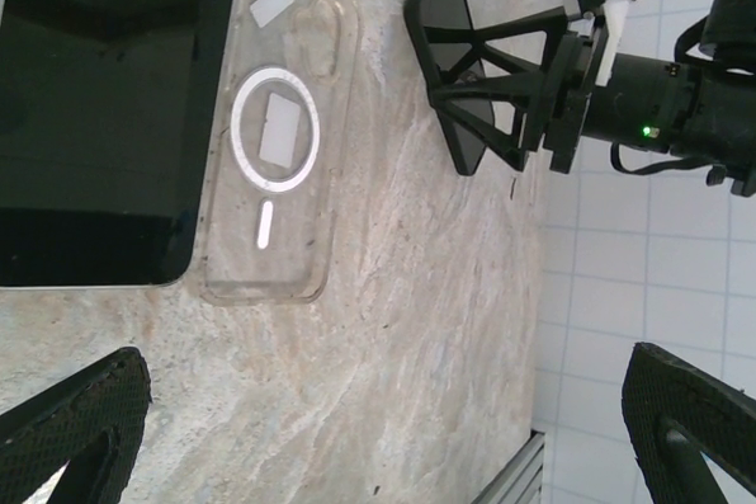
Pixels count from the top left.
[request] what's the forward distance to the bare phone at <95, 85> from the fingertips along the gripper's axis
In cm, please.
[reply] 7.7 cm
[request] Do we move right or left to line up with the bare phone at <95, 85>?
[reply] left
